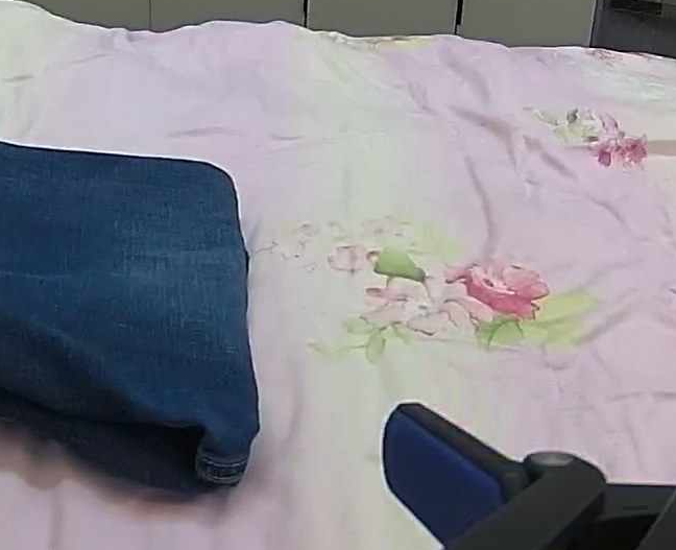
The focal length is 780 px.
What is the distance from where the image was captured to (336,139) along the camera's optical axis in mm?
720

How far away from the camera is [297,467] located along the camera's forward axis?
38.5cm

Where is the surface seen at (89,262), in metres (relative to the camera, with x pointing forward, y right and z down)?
(0.464, -0.152, -0.007)

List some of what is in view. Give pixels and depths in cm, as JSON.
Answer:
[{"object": "pants", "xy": [44, 292], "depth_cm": 41.7}]

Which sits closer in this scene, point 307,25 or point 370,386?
point 370,386

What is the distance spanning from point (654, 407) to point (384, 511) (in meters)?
0.20

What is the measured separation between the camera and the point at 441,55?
36.85 inches

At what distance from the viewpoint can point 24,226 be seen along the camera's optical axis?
475 mm

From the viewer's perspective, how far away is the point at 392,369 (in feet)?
1.50

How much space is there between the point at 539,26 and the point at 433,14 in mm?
315

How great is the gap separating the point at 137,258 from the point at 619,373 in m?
0.32

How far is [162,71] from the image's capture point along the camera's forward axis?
81.6 cm

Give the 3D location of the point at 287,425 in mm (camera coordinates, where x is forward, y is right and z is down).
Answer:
(409, -25, 79)

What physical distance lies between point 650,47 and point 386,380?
390.5 cm

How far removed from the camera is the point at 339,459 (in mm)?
392

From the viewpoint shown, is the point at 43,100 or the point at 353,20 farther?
the point at 353,20

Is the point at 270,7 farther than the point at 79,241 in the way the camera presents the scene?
Yes

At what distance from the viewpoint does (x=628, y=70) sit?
1005 millimetres
